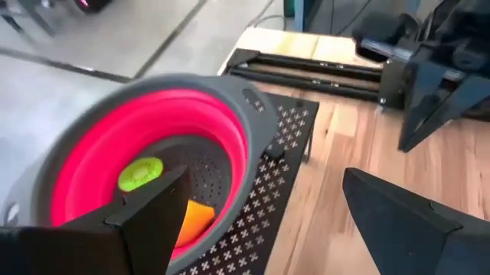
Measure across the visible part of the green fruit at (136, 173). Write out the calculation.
True span ≈ 5.4 cm
Opposite edges: (117, 184), (162, 160)
Span in pixels = √((162 − 117)² + (184 − 160)²) = 51 px
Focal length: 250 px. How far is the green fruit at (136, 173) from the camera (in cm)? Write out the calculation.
Depth = focal length × true span ÷ span in pixels = 250 × 5.4 ÷ 51 = 26.5 cm
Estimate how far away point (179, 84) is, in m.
0.27
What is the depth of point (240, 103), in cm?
23.0
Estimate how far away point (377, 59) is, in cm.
27.3
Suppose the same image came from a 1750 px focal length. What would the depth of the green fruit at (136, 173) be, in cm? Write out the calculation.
Depth = focal length × true span ÷ span in pixels = 1750 × 5.4 ÷ 51 = 185.3 cm
